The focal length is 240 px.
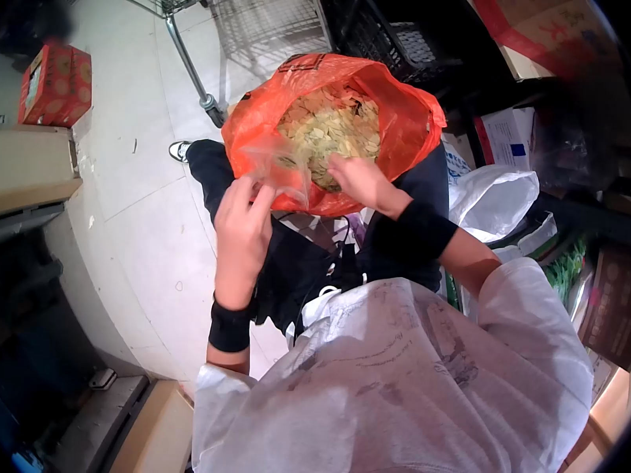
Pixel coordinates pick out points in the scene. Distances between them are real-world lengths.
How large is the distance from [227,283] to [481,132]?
109.5 centimetres

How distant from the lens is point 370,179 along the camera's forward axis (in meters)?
0.416

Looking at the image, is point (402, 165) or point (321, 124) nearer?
point (402, 165)

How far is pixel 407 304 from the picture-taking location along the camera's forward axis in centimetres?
31.6

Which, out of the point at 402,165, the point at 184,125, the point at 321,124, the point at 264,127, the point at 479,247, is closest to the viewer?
the point at 479,247

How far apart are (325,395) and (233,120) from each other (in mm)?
611

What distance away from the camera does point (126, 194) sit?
0.924 meters

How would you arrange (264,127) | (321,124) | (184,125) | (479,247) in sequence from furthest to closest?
(184,125), (321,124), (264,127), (479,247)

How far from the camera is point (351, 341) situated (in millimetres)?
353

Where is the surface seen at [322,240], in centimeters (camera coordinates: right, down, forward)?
(2.8, 1.6, 104.4)

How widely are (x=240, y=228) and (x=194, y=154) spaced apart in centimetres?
69.8

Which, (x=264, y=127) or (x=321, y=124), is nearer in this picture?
(x=264, y=127)

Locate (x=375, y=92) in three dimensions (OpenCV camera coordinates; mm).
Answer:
(170, -397, 572)

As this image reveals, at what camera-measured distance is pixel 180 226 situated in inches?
40.47

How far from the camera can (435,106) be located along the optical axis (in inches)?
13.00

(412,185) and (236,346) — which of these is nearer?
(236,346)

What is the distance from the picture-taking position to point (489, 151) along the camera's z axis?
2.670 ft

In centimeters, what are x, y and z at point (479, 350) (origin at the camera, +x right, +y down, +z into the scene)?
(17.8, 12.1, 19.5)

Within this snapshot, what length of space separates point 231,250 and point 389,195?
0.882 feet

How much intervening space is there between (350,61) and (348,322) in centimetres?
48.6

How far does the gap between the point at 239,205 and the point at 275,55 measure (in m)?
0.992

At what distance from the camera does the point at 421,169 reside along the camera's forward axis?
478 mm

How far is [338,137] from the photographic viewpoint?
589mm
